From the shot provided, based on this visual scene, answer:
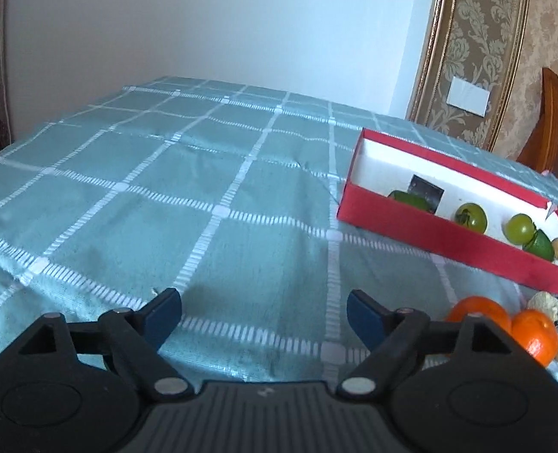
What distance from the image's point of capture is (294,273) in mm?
196

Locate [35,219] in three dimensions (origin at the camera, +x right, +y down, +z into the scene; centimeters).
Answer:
(-17.6, -0.4, 18.3)

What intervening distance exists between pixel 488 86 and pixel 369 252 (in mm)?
936

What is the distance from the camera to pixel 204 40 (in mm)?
716

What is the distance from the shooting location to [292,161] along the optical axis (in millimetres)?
333

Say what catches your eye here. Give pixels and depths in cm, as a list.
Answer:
- red box [467,252]: 22.6 cm
- teal checked cloth [145,203]: 22.7 cm

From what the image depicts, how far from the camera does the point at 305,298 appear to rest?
0.18m

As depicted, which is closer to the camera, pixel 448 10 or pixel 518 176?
pixel 518 176

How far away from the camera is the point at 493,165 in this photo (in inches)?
20.75

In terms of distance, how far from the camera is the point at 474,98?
79.8 centimetres

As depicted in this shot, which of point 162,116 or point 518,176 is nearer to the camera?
point 162,116

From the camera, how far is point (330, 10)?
2.304ft

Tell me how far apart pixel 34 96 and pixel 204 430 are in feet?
3.42

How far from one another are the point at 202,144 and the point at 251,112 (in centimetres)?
16.2

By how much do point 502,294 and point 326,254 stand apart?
6.12 inches

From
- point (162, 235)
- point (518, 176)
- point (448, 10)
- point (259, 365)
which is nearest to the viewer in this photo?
point (259, 365)

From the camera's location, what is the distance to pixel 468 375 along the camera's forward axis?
0.06m

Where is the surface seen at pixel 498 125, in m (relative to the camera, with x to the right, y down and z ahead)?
(0.757, -0.335, 0.866)
